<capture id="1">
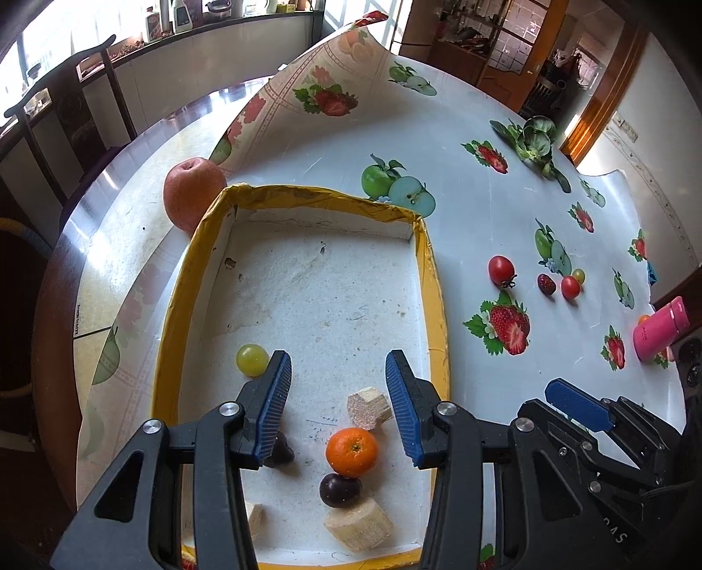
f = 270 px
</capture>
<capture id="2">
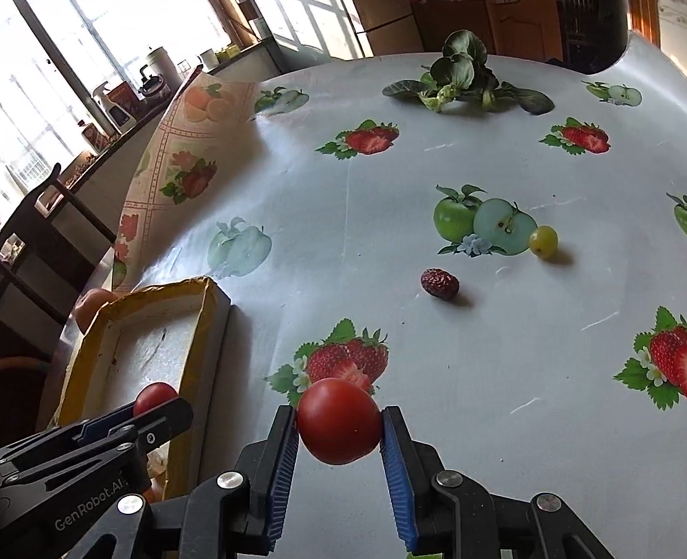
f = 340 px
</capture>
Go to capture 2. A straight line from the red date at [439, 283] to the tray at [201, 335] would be 7.5 in long.
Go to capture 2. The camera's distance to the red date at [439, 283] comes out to 9.3 in.
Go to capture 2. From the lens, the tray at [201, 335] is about 10.2 in away.
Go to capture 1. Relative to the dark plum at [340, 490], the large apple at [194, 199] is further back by 2.8 in.
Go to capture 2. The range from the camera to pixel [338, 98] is 17.0 in.
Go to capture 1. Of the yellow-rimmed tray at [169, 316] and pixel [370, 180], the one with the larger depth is pixel [370, 180].
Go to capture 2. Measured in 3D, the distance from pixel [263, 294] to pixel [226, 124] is 12.8 in.
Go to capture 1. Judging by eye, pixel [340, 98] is 12.6 in from the camera.
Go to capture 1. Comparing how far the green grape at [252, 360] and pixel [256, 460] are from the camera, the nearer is pixel [256, 460].
